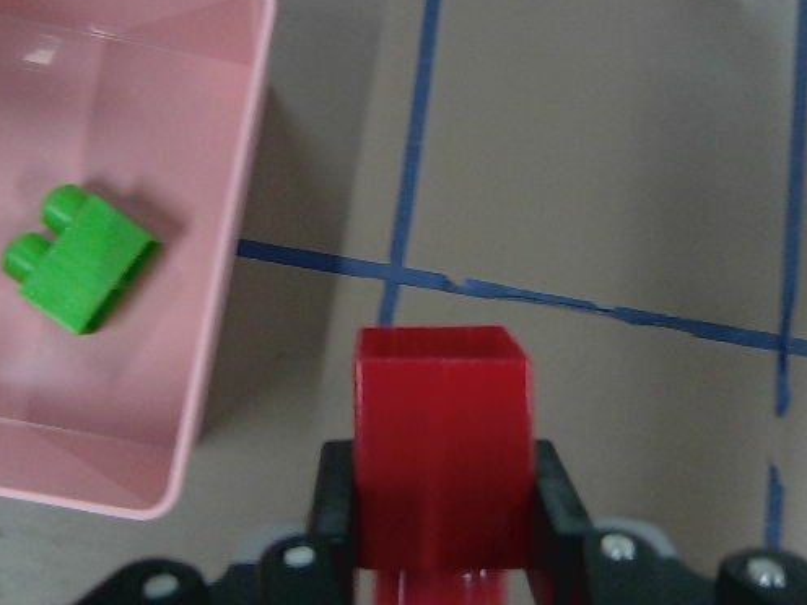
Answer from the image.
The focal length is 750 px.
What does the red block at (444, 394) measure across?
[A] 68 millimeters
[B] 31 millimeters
B

